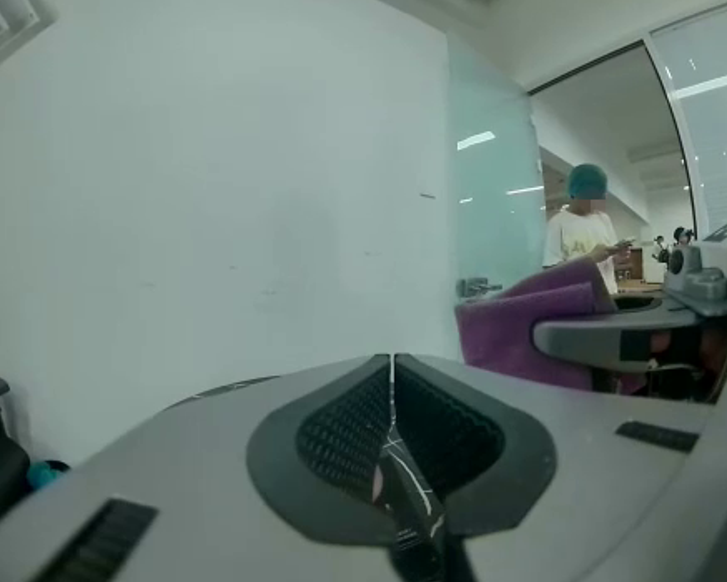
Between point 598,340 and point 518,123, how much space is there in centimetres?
169.9

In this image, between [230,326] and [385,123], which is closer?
[230,326]

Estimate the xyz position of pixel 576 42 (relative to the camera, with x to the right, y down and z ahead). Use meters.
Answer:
(1.410, -1.585, 0.783)

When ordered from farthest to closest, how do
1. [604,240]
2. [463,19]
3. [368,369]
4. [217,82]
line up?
1. [463,19]
2. [604,240]
3. [217,82]
4. [368,369]

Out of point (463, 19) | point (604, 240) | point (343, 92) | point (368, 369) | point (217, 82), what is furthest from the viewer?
point (463, 19)

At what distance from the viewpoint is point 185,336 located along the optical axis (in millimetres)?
762

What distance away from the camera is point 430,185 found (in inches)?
39.93

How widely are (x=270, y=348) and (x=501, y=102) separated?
1761 mm

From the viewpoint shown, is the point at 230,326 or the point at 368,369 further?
the point at 230,326

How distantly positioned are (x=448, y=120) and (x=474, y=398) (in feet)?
4.361

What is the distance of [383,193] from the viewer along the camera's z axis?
0.946 m

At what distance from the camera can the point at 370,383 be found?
0.324ft

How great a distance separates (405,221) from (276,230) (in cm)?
50.5

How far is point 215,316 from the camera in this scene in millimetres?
791

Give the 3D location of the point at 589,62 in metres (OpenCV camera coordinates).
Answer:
(1.413, -1.361, 0.769)

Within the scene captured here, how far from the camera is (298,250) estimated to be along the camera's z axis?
2.828ft

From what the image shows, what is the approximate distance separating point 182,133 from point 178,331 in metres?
0.655

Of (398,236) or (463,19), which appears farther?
(463,19)

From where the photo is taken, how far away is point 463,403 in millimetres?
74

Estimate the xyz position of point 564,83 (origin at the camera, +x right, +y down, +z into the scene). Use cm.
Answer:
(139.3, -137.6, 102.3)

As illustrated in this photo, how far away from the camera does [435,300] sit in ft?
3.570

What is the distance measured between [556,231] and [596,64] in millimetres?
1190

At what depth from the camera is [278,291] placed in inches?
33.74
